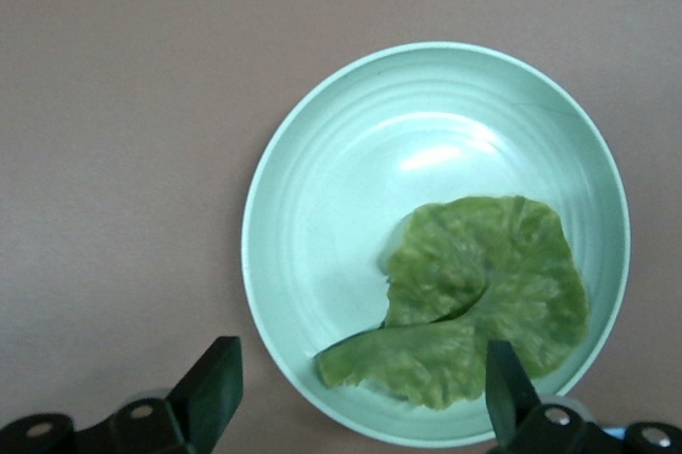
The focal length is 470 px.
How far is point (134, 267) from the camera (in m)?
0.235
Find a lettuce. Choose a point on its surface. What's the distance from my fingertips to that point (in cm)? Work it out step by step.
Where the fingertips would meet: pixel (363, 367), depth ≈ 16.4 cm
Lettuce: pixel (482, 269), depth ≈ 25.0 cm
Forward = object depth - fingertip depth = 25.0 - 16.4 = 8.6 cm
Right of the fingertips ≈ 5.8 cm
Down from the fingertips ≈ -2.0 cm
Total distance = sqrt(forward^2 + right^2 + down^2) = sqrt(8.6^2 + 5.8^2 + (-2.0)^2) = 10.6 cm
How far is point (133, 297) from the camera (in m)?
0.234
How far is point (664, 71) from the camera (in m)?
0.299
